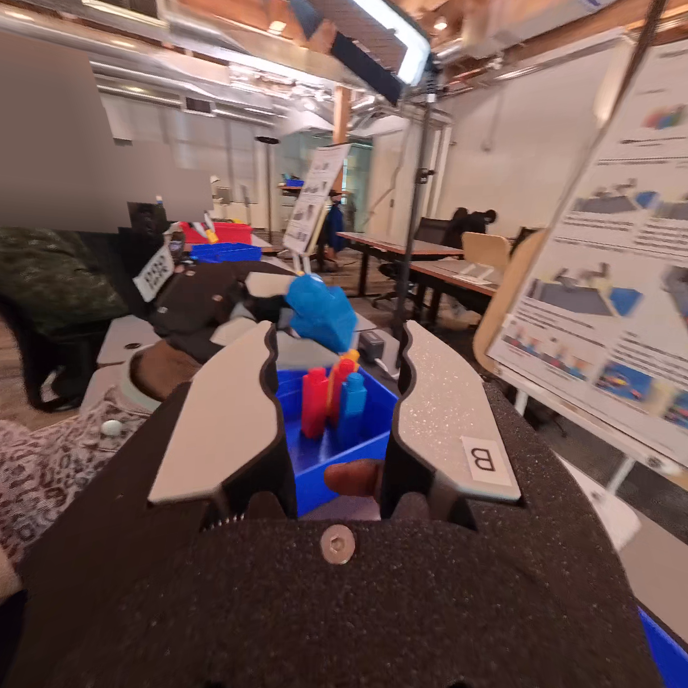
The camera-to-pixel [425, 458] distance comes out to seven centimetres.
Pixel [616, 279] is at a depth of thirty-six centimetres.
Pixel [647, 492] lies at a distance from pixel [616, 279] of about one hundred sixty-four centimetres.
